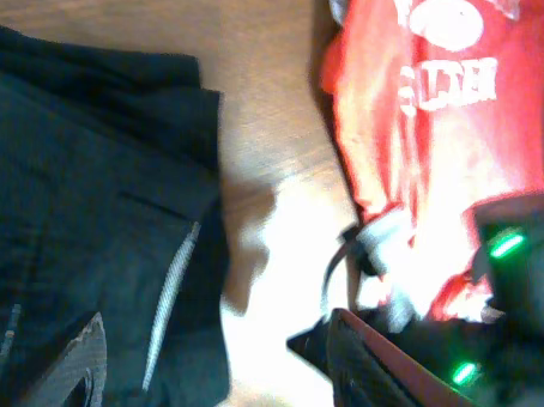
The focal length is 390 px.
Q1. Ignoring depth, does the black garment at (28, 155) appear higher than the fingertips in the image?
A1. Yes.

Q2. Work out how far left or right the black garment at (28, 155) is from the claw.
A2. 12.0 cm left.

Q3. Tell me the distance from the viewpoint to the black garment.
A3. Approx. 24.4 cm.

